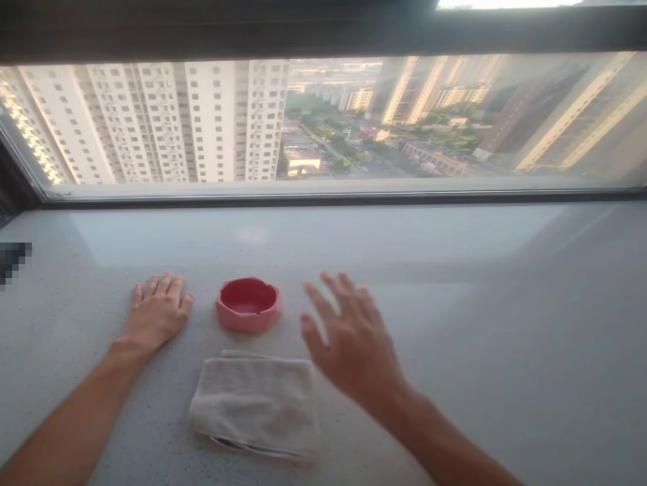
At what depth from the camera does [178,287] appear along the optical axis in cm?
45.1

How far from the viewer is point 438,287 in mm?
1226

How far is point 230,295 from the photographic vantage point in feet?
1.470

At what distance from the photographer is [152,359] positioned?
347 mm

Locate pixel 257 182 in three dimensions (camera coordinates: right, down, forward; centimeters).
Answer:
(-18.7, -22.4, 81.4)

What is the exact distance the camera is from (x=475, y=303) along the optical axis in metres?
1.409

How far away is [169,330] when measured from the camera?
368mm

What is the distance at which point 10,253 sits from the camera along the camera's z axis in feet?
1.566

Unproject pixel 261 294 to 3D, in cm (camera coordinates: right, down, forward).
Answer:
(-10.2, 11.5, 47.3)

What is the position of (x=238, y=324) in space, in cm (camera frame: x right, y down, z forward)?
(-12.3, 16.1, 40.8)

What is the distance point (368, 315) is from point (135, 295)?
37.2 centimetres

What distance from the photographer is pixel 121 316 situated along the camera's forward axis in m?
0.396

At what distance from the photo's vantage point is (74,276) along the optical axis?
449 millimetres

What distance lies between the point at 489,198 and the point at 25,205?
4.302 feet

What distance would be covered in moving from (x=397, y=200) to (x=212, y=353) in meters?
0.733
